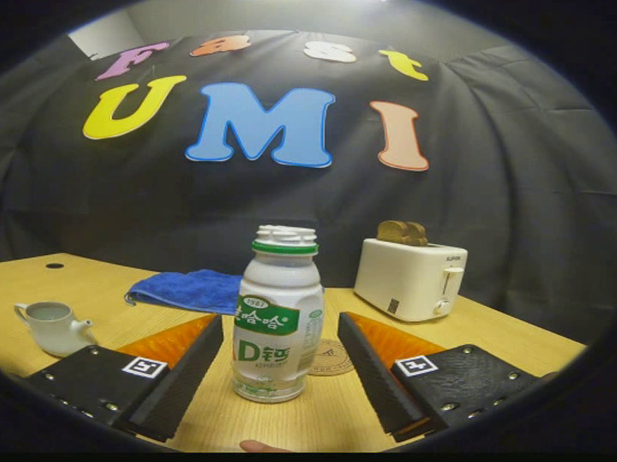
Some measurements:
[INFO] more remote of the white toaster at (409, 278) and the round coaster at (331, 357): The white toaster
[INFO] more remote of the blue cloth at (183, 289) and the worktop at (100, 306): The blue cloth
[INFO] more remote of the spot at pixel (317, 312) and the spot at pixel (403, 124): The spot at pixel (403, 124)
